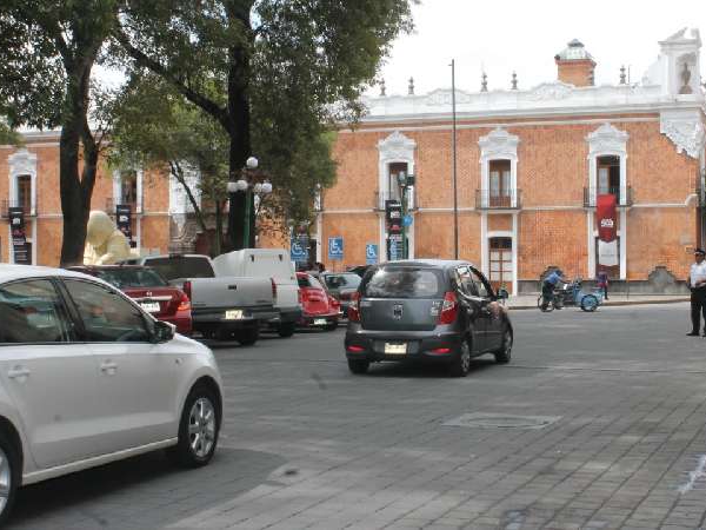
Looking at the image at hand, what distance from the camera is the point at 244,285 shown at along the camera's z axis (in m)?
20.6

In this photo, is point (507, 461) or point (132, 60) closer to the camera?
point (507, 461)

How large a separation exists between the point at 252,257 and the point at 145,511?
17.5 metres

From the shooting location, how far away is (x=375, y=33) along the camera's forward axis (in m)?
27.7

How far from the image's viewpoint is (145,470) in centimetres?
783

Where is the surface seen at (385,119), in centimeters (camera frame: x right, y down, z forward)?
(173, -776, 5770)

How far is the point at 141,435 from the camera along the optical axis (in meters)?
7.20

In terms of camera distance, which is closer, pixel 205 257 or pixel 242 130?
pixel 205 257

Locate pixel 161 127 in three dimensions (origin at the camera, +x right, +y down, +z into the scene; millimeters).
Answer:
(-5205, -3733, 29502)

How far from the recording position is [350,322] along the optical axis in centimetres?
1483

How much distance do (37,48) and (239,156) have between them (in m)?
11.2

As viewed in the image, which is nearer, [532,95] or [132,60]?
[132,60]

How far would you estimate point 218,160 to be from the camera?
146ft

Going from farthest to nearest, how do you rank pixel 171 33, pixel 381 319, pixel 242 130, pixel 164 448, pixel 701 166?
pixel 701 166
pixel 242 130
pixel 171 33
pixel 381 319
pixel 164 448

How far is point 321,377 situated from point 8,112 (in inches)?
273

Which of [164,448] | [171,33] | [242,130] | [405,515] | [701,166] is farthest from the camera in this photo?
[701,166]

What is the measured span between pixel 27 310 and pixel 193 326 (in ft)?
45.2

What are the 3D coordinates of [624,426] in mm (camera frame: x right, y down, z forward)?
(2466, 1471, 9799)

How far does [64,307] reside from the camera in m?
6.73

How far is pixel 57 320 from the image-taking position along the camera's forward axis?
6.62m

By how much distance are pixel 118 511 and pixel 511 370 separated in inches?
382

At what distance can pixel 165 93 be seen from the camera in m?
26.8

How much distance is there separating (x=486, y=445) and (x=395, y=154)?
49552 mm
